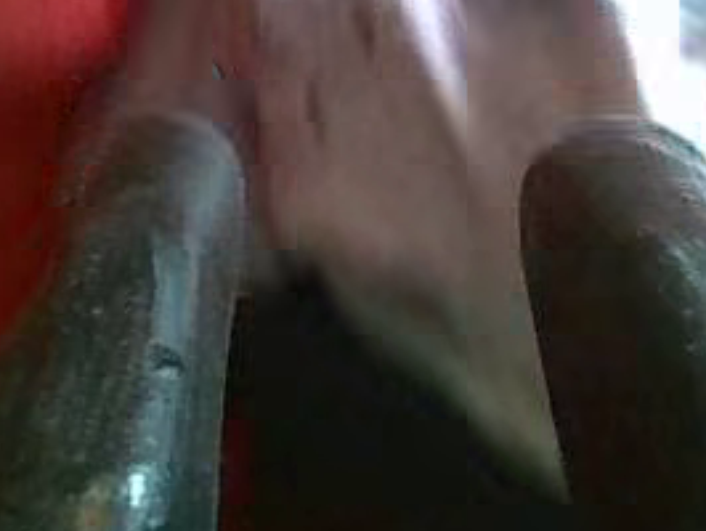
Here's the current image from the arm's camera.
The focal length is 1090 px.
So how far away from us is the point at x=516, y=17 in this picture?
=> 40cm
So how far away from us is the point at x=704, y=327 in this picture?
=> 7cm
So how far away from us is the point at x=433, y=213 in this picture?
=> 41cm
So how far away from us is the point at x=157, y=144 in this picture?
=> 9cm
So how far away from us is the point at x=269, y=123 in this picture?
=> 44cm
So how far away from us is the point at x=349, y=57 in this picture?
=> 42cm
